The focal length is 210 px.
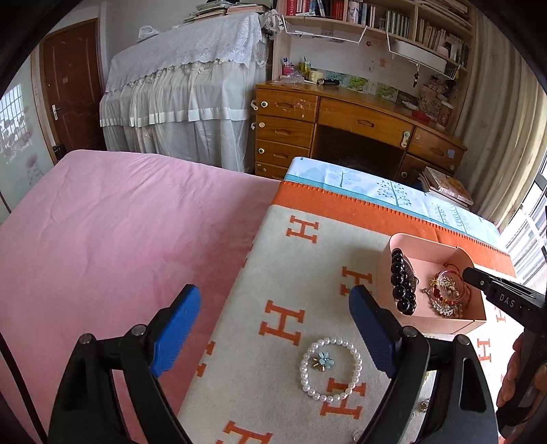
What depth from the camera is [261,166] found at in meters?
1.275

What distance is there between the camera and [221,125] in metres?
1.043

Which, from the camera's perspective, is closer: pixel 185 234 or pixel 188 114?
pixel 185 234

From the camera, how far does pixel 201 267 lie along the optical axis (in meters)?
0.415

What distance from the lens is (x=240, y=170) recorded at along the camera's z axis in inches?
52.14

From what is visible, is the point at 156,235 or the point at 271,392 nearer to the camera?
the point at 271,392

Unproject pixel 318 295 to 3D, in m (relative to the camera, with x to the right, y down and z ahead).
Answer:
(0.057, 0.079, 0.247)

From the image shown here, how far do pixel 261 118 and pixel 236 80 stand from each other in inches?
10.81

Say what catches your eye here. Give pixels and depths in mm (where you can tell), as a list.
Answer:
- blanket (307,273): 268 mm
- pearl bracelet (330,369)

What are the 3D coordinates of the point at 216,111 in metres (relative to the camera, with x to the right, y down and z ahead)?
(-0.304, -0.661, 0.992)

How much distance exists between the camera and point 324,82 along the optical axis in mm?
1060

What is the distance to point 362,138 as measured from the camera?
3.835 ft

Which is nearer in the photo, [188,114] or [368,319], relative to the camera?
[368,319]

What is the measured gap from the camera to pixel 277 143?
1.131 meters

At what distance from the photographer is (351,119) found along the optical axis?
0.877m

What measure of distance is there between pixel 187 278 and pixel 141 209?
0.943ft

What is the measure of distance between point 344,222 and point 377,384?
251mm

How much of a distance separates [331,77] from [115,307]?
1.652 m
